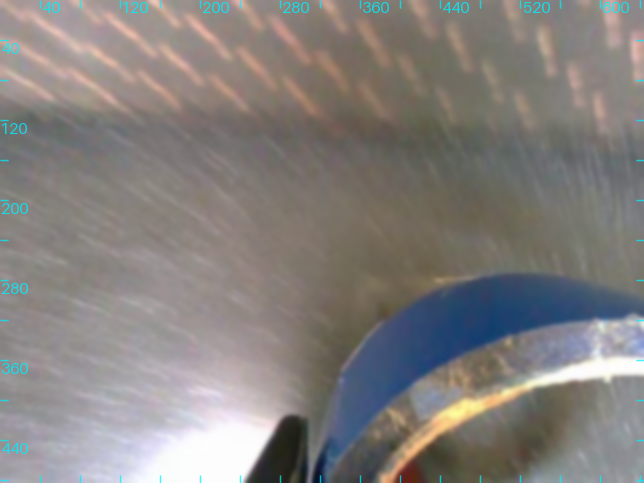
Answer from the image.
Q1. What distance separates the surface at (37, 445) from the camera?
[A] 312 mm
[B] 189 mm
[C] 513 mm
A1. B

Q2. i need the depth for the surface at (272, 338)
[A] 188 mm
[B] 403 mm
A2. A

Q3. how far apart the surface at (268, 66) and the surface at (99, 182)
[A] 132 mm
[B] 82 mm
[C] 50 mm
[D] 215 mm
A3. B

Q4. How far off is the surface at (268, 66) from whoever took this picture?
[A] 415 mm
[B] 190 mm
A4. B

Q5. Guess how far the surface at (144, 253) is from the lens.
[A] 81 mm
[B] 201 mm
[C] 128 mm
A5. B

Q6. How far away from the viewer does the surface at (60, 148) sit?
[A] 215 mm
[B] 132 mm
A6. A

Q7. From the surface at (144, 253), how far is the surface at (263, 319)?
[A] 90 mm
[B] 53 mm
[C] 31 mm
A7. B

